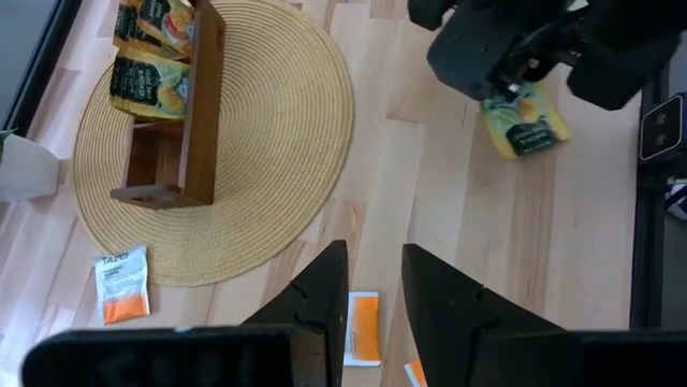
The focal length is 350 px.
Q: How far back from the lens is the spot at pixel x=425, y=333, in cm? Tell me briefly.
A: The distance from the camera to the spot at pixel x=425, y=333 is 8 centimeters.
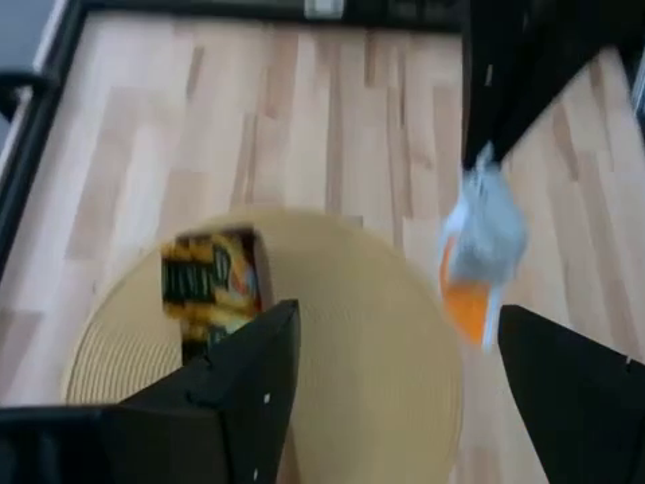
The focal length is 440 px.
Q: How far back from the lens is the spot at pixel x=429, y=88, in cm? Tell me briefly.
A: The distance from the camera to the spot at pixel x=429, y=88 is 55 centimeters.
